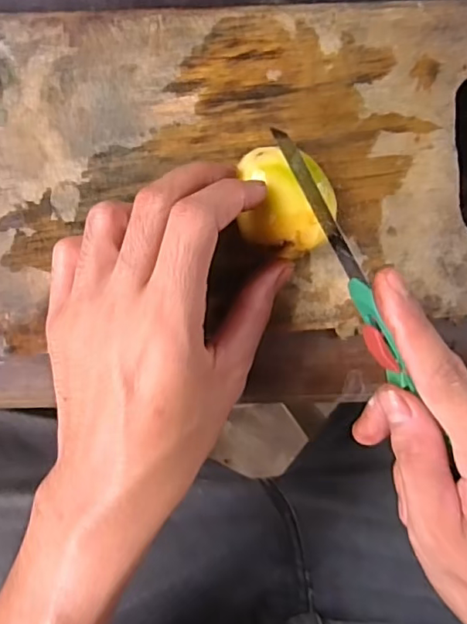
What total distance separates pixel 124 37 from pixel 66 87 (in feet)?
0.115

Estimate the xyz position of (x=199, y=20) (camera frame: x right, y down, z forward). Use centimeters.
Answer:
(-1.6, -13.5, 24.1)

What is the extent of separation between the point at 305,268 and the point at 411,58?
113 mm

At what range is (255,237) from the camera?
24.6 centimetres

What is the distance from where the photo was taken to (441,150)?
265 millimetres

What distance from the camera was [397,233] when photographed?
265 mm

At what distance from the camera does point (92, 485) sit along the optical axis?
8.25 inches

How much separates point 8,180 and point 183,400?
5.02 inches

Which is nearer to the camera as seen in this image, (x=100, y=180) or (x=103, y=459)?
(x=103, y=459)

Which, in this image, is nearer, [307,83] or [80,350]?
[80,350]

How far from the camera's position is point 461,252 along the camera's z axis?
27.1 centimetres

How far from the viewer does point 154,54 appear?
239 mm

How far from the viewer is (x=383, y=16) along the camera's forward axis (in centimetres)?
25.4

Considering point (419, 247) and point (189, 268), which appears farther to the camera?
point (419, 247)

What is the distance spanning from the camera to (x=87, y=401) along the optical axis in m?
0.211

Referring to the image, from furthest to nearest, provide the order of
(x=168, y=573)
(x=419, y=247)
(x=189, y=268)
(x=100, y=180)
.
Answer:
(x=168, y=573) → (x=419, y=247) → (x=100, y=180) → (x=189, y=268)

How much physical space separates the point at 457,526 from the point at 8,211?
0.740ft

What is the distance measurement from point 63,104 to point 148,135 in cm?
4.0

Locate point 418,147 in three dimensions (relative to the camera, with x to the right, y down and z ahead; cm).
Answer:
(8.9, -8.0, 26.4)

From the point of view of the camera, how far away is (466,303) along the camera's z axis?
27.4cm

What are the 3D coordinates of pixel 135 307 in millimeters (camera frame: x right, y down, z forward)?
(-36, -2, 197)

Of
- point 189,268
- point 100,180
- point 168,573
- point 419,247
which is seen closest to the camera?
point 189,268

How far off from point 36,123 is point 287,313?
0.475 ft
